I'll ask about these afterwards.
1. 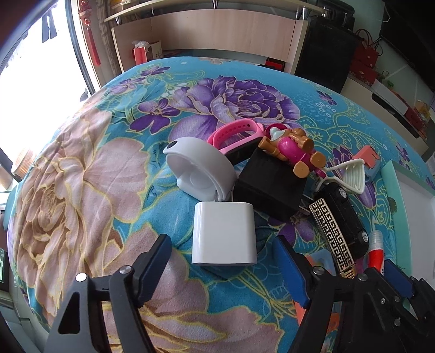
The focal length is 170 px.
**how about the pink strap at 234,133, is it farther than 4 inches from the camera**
yes

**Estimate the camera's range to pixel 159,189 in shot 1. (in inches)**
Approximately 5.5 inches.

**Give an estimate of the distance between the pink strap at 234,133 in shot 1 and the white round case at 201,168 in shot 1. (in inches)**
That's roughly 3.5 inches.

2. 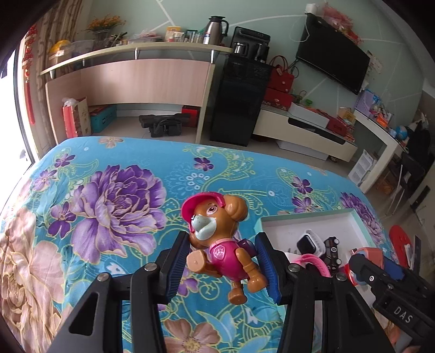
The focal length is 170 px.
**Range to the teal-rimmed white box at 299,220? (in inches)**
About 11.6 inches from the camera.

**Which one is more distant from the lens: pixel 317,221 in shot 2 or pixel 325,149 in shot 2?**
My answer is pixel 325,149 in shot 2.

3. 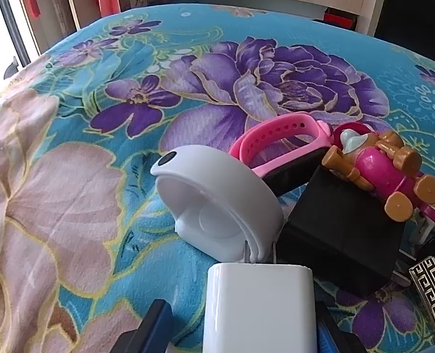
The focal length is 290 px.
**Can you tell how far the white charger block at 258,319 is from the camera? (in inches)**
Roughly 3.4 inches from the viewpoint.

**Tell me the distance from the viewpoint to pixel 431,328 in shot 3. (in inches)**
Depth: 3.8 inches.

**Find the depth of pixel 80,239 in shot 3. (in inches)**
Roughly 5.4 inches.

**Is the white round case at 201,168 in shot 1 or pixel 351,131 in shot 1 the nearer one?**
It looks like the white round case at 201,168 in shot 1 is nearer.

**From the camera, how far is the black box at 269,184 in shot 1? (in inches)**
Looks like 4.7 inches.

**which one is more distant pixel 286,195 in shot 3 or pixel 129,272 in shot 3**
It would be pixel 286,195 in shot 3.

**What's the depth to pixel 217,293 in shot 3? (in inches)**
Its depth is about 3.7 inches.

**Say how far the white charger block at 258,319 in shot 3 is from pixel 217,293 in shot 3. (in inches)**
That's roughly 0.7 inches.

